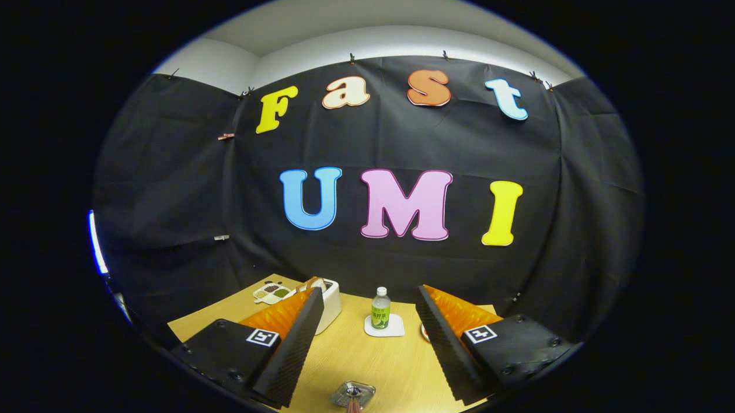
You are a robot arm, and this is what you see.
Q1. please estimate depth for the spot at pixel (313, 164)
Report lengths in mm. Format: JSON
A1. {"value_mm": 837}

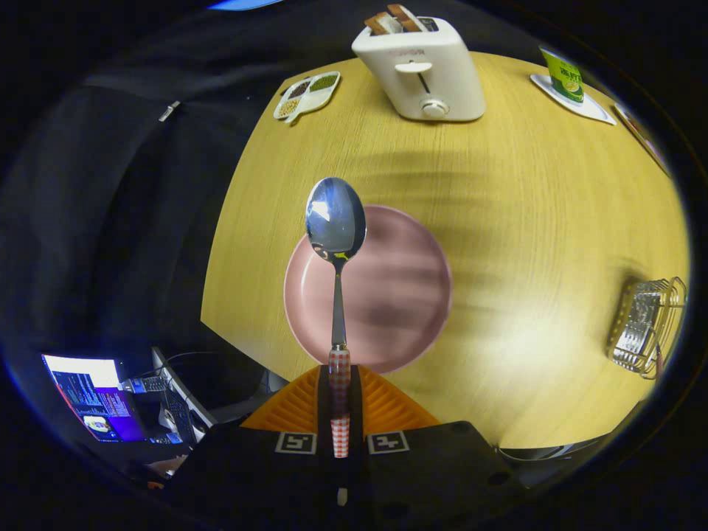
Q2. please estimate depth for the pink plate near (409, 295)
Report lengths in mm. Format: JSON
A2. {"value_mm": 251}

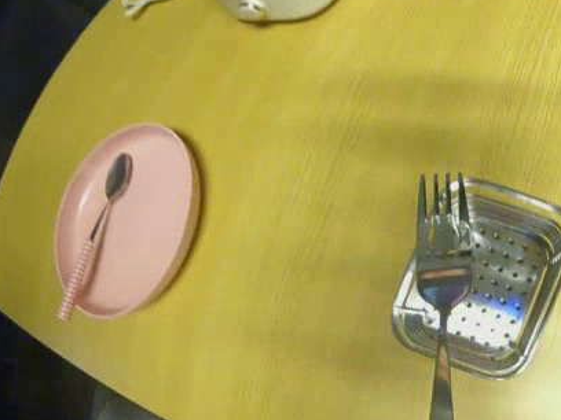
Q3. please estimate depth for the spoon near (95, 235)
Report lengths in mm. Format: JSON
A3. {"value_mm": 473}

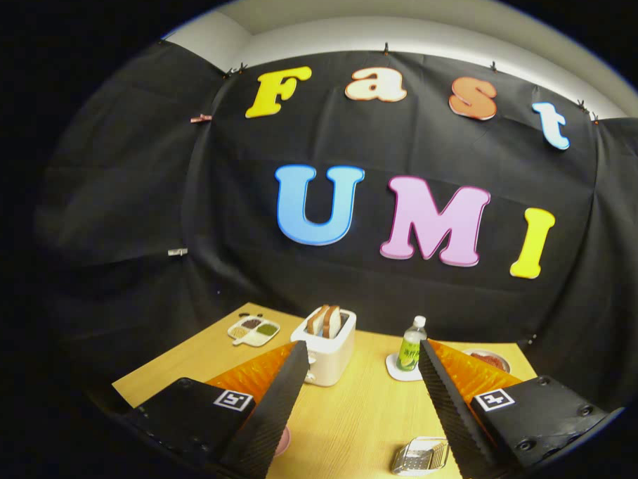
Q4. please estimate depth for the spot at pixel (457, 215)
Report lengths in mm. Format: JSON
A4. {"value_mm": 672}

